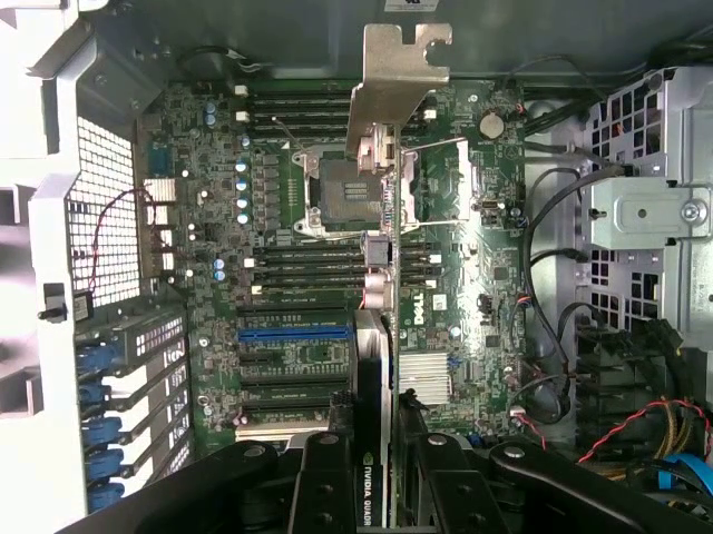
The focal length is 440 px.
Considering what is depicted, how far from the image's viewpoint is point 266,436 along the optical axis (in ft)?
1.179

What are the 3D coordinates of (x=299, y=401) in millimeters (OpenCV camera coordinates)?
(-48, 109, 369)

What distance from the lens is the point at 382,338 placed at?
0.140m

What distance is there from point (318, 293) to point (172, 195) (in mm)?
135

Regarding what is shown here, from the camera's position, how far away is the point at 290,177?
1.172 ft

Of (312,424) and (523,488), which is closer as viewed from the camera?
(523,488)

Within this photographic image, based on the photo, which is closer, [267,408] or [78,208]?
[78,208]

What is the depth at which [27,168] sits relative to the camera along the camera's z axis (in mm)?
364

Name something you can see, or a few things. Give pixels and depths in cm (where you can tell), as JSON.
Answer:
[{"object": "square metal processor socket", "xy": [331, 196], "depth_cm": 35.9}, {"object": "finned silver heat sink", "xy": [426, 378], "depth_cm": 36.9}, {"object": "dark green motherboard", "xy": [469, 221]}, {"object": "gpu", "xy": [373, 373], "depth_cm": 13.8}]

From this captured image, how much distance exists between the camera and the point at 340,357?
369 mm

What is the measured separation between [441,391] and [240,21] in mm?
309

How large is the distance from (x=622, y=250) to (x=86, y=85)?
0.379m

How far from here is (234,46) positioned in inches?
11.69

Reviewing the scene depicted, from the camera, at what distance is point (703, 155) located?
0.970 ft

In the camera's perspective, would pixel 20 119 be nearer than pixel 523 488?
No

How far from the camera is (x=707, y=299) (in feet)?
0.986

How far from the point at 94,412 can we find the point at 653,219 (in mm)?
372

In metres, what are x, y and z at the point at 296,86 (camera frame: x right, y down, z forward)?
(-0.047, -0.150, 0.352)
